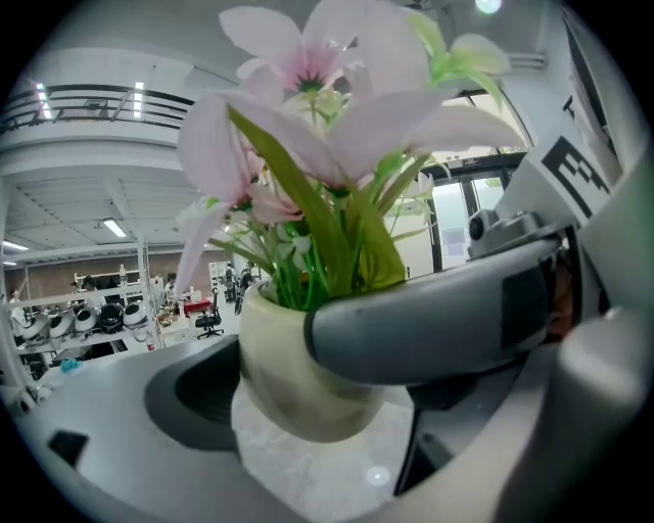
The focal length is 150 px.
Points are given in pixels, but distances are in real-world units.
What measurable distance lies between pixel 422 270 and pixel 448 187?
1.663 meters

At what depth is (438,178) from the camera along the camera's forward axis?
90.80 inches

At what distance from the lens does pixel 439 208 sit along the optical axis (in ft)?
7.917

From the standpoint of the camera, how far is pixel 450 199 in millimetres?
2287

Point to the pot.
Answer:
[290,384]

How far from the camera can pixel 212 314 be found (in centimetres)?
298.9

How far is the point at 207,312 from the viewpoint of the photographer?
2993mm

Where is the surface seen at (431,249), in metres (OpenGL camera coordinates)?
(1.961, 0.199, -2.528)

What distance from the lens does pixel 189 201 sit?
2.220 meters

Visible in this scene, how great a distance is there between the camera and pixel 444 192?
2.336 m

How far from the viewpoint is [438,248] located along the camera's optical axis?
2450 mm

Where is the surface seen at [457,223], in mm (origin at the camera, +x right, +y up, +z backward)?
(2373, 676, -2250)
